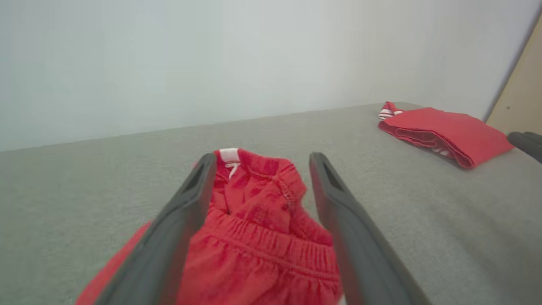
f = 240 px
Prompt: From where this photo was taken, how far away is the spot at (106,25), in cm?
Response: approximately 41.8 cm

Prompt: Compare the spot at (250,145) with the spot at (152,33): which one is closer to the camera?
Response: the spot at (250,145)

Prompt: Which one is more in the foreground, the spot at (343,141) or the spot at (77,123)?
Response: the spot at (343,141)

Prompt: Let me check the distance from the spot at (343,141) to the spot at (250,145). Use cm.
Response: approximately 15.6 cm

